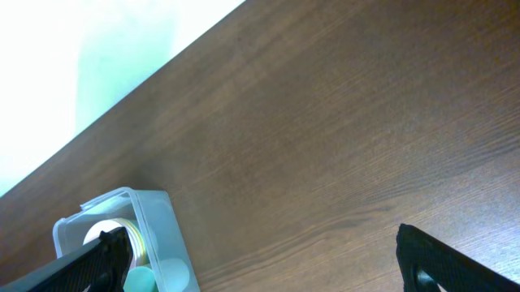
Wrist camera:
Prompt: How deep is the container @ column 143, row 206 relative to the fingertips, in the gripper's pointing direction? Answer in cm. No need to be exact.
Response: 25

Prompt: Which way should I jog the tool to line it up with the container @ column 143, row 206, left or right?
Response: left

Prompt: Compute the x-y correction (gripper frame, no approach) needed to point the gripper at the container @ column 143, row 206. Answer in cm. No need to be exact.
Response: left 18 / down 18

